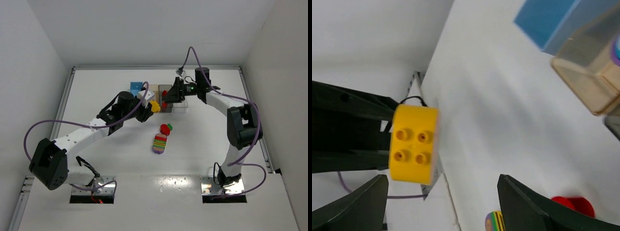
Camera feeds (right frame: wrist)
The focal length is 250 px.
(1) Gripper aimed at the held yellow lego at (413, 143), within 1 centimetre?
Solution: no
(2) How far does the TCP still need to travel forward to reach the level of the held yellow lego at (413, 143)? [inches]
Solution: 1.4 inches
